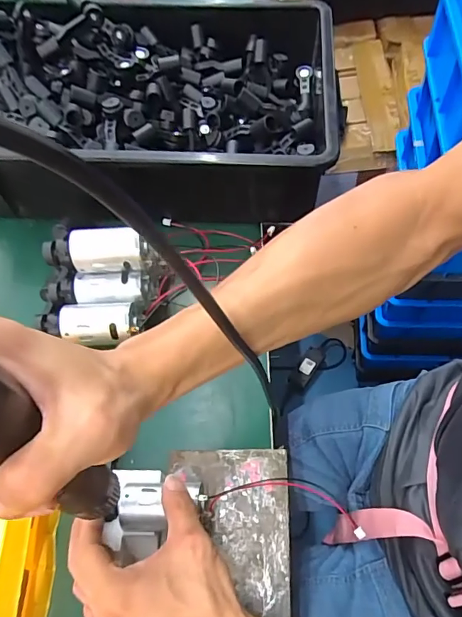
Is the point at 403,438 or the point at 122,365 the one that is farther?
the point at 403,438

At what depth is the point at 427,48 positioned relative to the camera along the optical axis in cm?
69.4

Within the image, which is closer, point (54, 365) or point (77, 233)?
point (54, 365)

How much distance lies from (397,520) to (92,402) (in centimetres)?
35.4

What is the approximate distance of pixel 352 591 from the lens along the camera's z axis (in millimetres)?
417

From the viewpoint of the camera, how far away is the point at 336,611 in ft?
1.35

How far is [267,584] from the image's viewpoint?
30.0 cm

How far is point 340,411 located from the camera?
542 millimetres

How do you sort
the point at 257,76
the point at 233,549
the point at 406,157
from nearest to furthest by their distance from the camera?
the point at 233,549 < the point at 257,76 < the point at 406,157

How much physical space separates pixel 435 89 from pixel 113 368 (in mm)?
649

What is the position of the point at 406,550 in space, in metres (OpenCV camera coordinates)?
(0.177, 0.246, 0.406)

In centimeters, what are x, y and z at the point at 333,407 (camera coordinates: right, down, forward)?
(13.3, 13.3, 55.2)

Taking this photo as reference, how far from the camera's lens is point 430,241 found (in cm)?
29.1

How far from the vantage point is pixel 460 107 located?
565mm

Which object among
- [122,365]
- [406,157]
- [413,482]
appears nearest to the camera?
[122,365]

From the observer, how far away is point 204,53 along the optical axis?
1.892 ft

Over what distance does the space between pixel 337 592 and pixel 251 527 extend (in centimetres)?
19.1

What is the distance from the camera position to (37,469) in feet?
0.50

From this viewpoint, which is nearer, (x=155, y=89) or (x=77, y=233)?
(x=77, y=233)

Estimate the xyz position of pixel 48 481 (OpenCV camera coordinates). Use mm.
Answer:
(-63, 62, 153)

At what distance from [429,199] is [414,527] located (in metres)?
0.30

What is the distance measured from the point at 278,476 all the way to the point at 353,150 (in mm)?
800

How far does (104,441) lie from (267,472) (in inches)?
8.31
